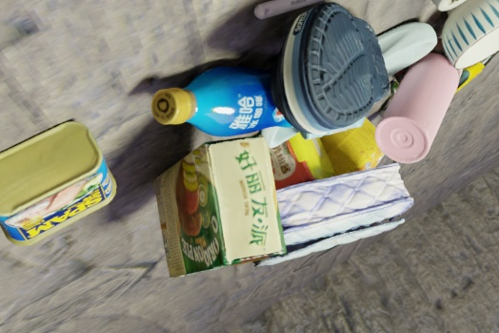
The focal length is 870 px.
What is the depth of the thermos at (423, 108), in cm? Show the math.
Edges: (443, 55), (390, 159)
Actual size parallel to the image plane ≈ 14.2 cm
Size in the image = √((443 - 390)² + (159 - 55)²) = 117 px
Depth = focal length · actual size / size in the image = 870 · 14.2 / 117 = 105.6 cm
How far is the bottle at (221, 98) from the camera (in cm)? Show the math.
Edges: (152, 115), (270, 93)
Actual size parallel to the image plane ≈ 11.2 cm
Size in the image = √((270 - 152)² + (115 - 93)²) = 120 px
Depth = focal length · actual size / size in the image = 870 · 11.2 / 120 = 81.2 cm
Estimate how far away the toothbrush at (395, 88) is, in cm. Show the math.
Edges: (394, 79), (399, 201)
Actual size parallel to the image plane ≈ 16.5 cm
Size in the image = √((399 - 394)² + (201 - 79)²) = 122 px
Depth = focal length · actual size / size in the image = 870 · 16.5 / 122 = 117.7 cm
